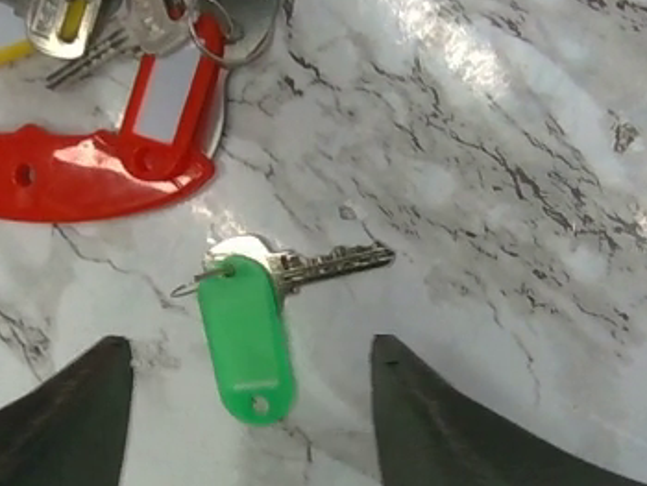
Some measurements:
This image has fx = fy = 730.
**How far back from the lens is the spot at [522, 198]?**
0.185 m

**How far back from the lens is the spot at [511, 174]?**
0.185 m

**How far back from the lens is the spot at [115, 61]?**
0.210 m

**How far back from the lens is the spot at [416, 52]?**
0.188 m

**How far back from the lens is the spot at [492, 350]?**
0.189 m

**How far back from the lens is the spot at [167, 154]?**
0.199 m

